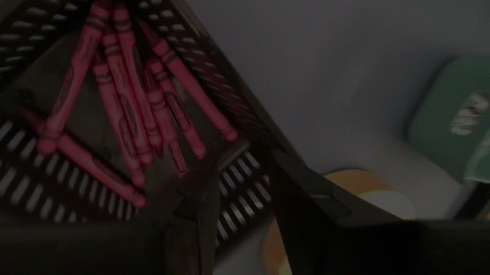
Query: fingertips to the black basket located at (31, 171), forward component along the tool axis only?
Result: About 1.8 centimeters.
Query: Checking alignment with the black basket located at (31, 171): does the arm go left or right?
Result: Left.
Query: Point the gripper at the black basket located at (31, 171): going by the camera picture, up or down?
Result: Down.
